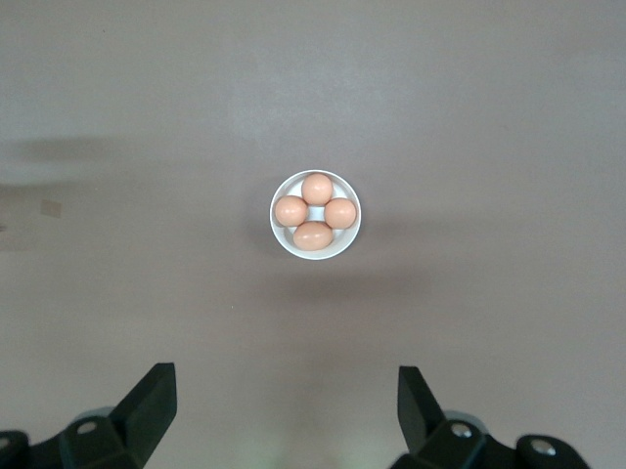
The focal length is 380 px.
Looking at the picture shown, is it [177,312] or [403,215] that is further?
[177,312]

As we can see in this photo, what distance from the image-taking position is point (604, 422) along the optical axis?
1.952ft

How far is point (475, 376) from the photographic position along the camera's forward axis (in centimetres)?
58.8

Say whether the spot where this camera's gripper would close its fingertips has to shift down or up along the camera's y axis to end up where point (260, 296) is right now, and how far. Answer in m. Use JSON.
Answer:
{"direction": "down", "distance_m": 0.032}

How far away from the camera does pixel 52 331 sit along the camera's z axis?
0.598 metres

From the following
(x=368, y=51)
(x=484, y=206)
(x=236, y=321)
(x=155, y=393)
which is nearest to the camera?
(x=155, y=393)

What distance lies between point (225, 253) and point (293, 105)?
23.4 cm

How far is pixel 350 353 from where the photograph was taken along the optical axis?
1.928 ft

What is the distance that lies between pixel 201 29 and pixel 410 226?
0.389m

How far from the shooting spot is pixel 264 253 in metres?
0.558

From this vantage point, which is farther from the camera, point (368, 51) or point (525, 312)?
point (525, 312)

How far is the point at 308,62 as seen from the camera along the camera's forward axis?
1.639 ft

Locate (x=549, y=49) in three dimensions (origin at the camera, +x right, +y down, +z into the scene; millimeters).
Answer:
(303, -243, 486)

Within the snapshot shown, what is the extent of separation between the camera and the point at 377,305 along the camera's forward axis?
0.569 metres

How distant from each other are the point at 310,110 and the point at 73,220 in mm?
385

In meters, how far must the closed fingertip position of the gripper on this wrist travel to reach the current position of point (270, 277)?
0.406

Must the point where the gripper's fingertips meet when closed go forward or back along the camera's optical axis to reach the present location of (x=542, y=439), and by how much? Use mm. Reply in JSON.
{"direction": "back", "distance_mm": 65}

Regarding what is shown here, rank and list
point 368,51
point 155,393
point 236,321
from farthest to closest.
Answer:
1. point 236,321
2. point 368,51
3. point 155,393

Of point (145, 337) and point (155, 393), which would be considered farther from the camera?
point (145, 337)

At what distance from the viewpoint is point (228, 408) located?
24.27 inches

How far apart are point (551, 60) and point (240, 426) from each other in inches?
27.89

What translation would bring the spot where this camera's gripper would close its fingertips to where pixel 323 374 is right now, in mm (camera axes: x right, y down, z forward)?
(23, 160, 433)

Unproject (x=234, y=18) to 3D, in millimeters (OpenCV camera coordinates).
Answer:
(-106, -286, 492)

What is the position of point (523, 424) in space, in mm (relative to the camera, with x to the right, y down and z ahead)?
(334, 303, 601)

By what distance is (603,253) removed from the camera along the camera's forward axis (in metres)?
0.540

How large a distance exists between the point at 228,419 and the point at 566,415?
1.784 feet

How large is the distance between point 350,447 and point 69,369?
0.477m
